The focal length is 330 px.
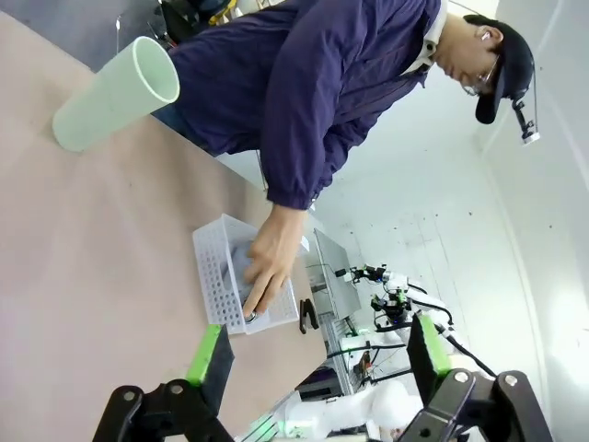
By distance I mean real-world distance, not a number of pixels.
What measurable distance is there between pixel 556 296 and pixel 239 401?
307.8cm

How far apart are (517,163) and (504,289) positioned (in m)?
1.322

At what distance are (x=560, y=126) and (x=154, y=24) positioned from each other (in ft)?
10.299

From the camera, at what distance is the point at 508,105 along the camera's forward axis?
2.417 meters

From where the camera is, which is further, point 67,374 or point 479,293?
point 479,293

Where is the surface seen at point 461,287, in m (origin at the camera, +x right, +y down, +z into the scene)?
(1.747, 0.645, 3.158)

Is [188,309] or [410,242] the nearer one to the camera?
[188,309]

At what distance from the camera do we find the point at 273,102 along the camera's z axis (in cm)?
50.1

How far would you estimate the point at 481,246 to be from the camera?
124.95 inches

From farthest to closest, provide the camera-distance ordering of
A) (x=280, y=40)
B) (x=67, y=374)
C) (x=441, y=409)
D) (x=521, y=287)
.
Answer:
(x=521, y=287) > (x=280, y=40) > (x=67, y=374) > (x=441, y=409)

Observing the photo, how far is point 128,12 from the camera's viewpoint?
1799 millimetres

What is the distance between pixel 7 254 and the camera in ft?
0.790

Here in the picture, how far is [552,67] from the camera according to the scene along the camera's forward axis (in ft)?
5.321

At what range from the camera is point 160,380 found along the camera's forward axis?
1.295ft

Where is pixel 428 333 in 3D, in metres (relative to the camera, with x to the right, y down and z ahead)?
(0.057, 0.046, 0.130)

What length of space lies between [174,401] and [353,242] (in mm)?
3571

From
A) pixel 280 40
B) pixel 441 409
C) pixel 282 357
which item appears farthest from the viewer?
pixel 282 357

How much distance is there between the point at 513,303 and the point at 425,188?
160.6 cm

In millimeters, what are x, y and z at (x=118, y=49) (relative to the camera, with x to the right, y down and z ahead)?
(-1090, -1092, 1654)

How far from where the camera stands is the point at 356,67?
602 mm

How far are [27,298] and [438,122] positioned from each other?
3342 mm

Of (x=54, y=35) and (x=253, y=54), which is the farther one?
(x=54, y=35)

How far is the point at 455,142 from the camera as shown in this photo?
3.364 metres
